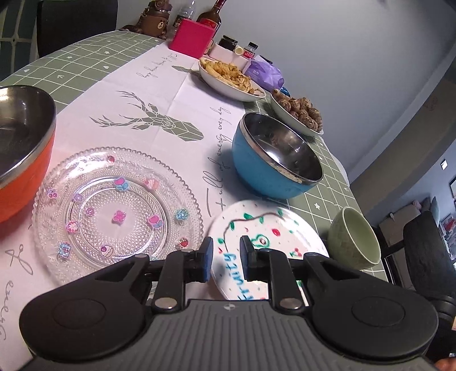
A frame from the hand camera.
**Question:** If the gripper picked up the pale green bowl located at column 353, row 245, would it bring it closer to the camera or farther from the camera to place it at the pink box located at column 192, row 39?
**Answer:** farther

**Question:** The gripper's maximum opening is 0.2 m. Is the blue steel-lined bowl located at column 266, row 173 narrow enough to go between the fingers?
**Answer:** yes

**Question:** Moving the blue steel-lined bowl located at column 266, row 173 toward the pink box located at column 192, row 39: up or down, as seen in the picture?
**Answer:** up

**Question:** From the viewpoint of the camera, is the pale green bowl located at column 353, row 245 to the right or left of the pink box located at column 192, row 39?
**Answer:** right

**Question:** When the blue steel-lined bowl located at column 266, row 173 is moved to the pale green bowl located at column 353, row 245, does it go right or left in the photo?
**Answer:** right

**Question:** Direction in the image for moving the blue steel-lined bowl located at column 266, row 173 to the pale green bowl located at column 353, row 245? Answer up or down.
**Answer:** down

